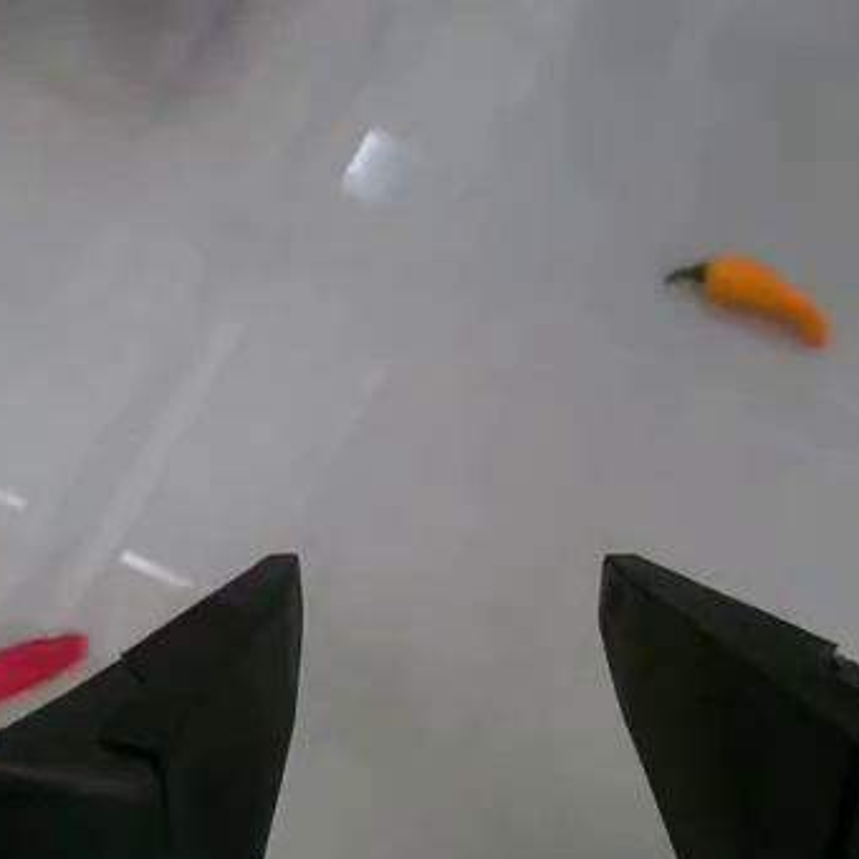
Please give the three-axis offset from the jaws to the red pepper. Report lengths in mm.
The end effector reaches the red pepper with its fingertips after moving 105mm to the left, 67mm down and 85mm forward.

